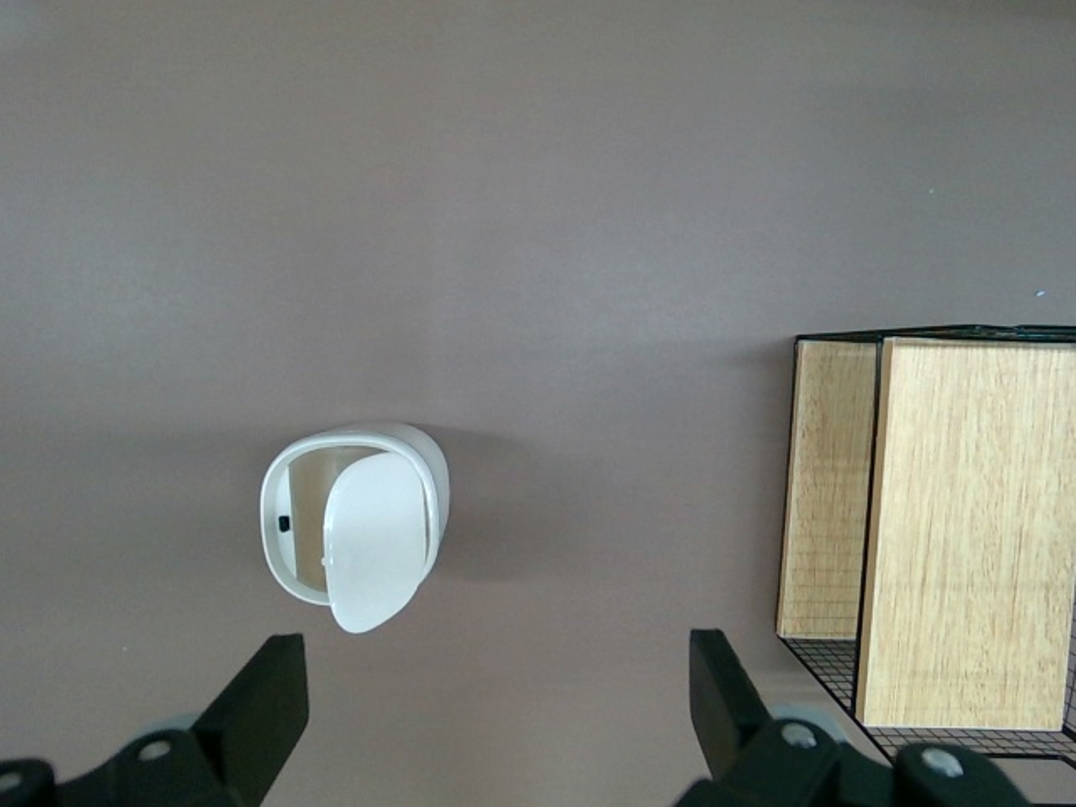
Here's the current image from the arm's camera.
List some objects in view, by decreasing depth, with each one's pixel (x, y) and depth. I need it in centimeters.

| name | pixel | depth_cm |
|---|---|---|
| light wooden board | [824, 538] | 62.0 |
| light wooden board | [313, 474] | 49.5 |
| white plastic container | [353, 522] | 47.5 |
| light wooden board | [970, 575] | 46.8 |

